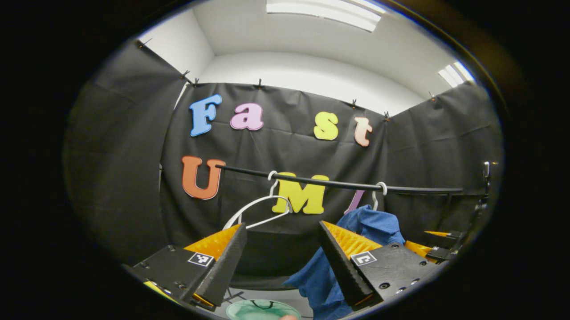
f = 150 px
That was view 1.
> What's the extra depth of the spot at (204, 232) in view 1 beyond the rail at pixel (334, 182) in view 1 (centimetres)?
35.7
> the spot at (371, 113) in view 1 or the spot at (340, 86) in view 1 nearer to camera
spot at (371, 113) in view 1
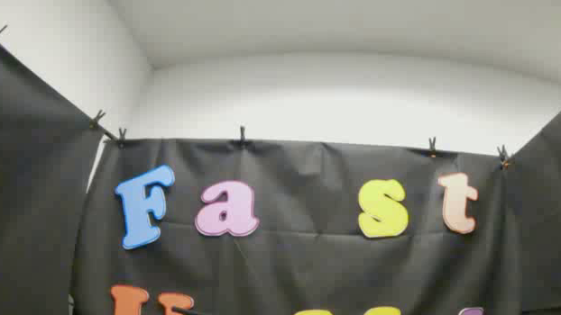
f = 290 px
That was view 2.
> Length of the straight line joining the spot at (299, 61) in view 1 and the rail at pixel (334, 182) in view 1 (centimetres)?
182.2
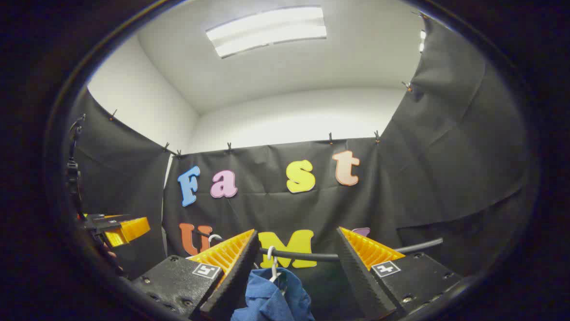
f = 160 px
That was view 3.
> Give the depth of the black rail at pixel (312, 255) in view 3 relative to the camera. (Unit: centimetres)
23.0
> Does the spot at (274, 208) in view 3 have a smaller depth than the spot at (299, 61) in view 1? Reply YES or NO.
YES
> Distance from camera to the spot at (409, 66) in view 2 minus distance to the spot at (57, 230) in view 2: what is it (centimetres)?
127.5
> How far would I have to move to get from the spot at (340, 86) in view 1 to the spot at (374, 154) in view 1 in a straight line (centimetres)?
99.2
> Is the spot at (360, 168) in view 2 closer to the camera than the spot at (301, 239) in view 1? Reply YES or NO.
NO
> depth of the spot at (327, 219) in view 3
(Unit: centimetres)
83.2
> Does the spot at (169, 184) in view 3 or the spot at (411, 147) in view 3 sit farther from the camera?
spot at (169, 184) in view 3
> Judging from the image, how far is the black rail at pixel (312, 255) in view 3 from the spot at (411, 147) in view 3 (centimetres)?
80.7
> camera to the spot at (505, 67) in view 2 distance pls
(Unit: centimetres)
185.5
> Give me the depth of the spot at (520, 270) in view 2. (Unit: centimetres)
65.7
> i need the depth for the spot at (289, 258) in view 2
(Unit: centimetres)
79.8
